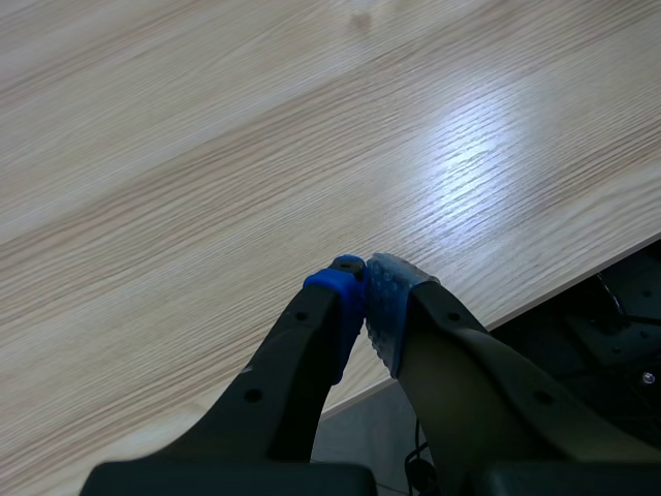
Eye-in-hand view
Prompt: What's the camera's distance to the surface at (468, 105)?
1: 38.6 centimeters 2: 25.6 centimeters
Response: 2

Prompt: Of the surface at (279, 198) and the surface at (159, 391), which is a longer way from the camera?
1: the surface at (279, 198) 2: the surface at (159, 391)
Response: 1

Prompt: Depth reading at the surface at (265, 52)?
1: 32.1 centimeters 2: 19.4 centimeters
Response: 1

Prompt: Q: distance between the surface at (171, 242) and the surface at (540, 396)?
1: 11.1 centimeters 2: 110.1 centimeters 3: 23.8 centimeters 4: 51.2 centimeters
Response: 3

Prompt: Is the surface at (540, 396) or is the surface at (407, 188) the farther one from the camera?
1: the surface at (540, 396) 2: the surface at (407, 188)
Response: 2

Prompt: depth from camera for the surface at (171, 242)
1: 47.5 centimeters 2: 25.6 centimeters 3: 13.8 centimeters 4: 7.5 centimeters
Response: 2

